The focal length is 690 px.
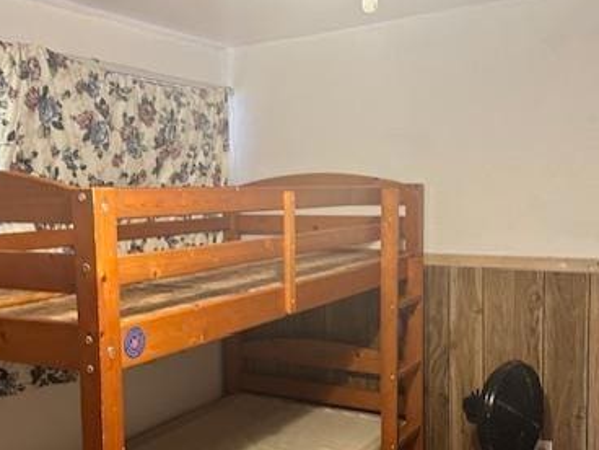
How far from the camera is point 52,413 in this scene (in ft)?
8.48

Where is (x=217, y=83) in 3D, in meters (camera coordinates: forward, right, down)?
(3.51, -0.41, -0.70)

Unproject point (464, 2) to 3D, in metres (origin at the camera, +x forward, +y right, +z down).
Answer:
(2.87, 0.67, -0.90)

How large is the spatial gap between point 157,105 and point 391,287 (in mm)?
1293

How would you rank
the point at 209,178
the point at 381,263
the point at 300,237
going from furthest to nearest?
1. the point at 209,178
2. the point at 381,263
3. the point at 300,237

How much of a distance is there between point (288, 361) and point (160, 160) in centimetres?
110

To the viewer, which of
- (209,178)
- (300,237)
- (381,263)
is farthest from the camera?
(209,178)

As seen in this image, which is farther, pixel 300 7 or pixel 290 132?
pixel 290 132

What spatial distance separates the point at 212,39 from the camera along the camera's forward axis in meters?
3.39

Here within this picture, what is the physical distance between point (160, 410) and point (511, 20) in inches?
87.6

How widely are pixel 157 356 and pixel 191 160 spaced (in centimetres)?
183

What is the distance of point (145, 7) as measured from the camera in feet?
9.17

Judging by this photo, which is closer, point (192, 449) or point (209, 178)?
point (192, 449)

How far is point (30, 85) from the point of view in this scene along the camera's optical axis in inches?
97.4

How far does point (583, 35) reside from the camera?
2.72 metres

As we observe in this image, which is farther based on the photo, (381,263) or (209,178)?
(209,178)

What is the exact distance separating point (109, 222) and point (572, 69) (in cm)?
208

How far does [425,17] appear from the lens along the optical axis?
9.97 ft

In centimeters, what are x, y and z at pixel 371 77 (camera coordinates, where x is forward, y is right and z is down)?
(318, 33, -66)

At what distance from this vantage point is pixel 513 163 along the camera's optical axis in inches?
113

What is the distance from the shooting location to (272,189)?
77.4 inches

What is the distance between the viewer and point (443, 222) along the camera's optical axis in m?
3.03

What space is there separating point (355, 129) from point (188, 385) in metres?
1.42
